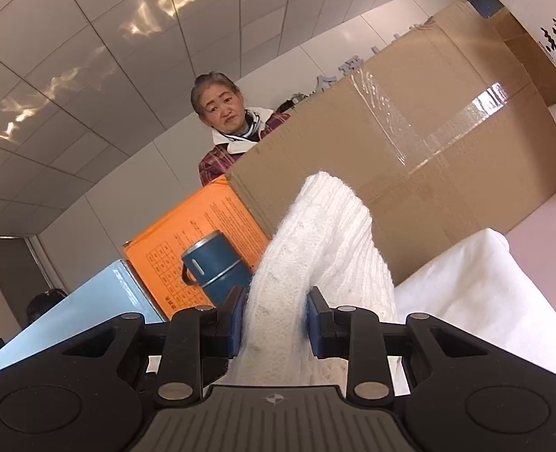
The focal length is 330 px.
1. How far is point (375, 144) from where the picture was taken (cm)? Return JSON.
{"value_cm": 38.0}
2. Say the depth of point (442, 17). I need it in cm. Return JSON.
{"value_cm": 32.8}
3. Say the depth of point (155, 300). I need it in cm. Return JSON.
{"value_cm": 46.9}
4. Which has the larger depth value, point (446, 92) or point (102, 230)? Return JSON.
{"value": "point (102, 230)"}
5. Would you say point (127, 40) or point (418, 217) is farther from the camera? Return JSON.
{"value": "point (127, 40)"}
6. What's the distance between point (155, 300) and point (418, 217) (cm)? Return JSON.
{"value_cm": 38.3}
